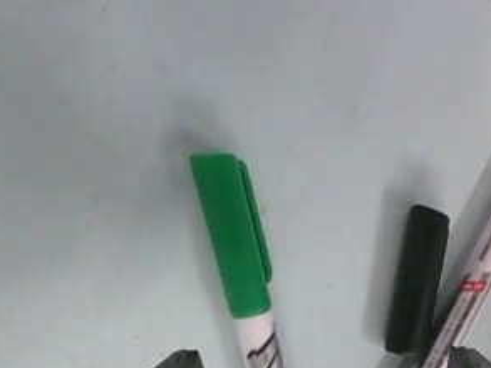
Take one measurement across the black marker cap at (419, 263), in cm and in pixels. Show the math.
True size ~ 4.1 cm
Edge pixels: (404, 353), (429, 208)
Apparent size = sqrt((429 - 404)**2 + (353 - 208)**2) = 147 px
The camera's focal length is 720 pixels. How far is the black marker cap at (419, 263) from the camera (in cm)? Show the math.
Depth = focal length * true size / apparent size = 720 * 4.1 / 147 = 20.1 cm
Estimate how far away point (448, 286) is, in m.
0.21
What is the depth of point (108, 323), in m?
0.18
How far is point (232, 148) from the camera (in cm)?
18.7
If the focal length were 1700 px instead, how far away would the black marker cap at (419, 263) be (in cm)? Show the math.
Depth = focal length * true size / apparent size = 1700 * 4.1 / 147 = 47.4 cm
